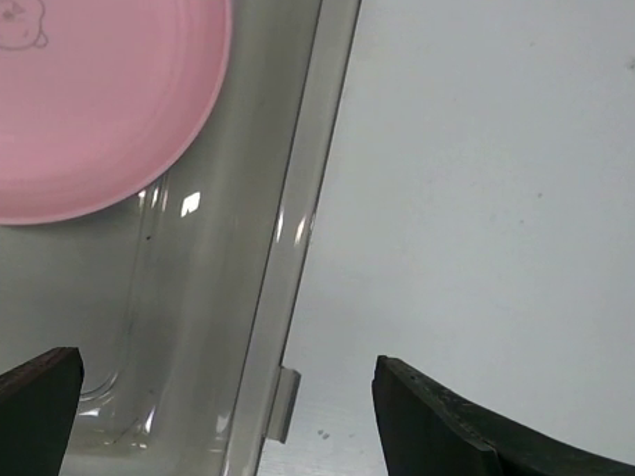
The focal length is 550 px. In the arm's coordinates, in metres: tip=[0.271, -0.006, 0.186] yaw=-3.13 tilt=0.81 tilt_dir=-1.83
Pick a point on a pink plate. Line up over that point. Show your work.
Pink plate: pixel (10, 96)
Going straight down, the gripper lands at: (155, 298)
Gap right in the picture ≈ -0.070 m
Gap up in the picture ≈ 0.099 m
Picture right, in the arm's axes = (cos(yaw), sin(yaw)) = (cos(-3.13), sin(-3.13)) = (-1.000, -0.012)
Picture up, in the arm's axes = (-sin(yaw), cos(yaw)) = (0.012, -1.000)
Move = gap right × picture right + gap up × picture up = -0.070 × (-1.000, -0.012) + 0.099 × (0.012, -1.000) = (0.071, -0.098) m
Goal = tip + move = (0.271, -0.006) + (0.071, -0.098) = (0.342, -0.104) m
Length of the move = √(0.071² + (-0.098)²) = 0.121 m
Already lined up (within 0.02 m)? 0.121 ≥ 0.02, so no
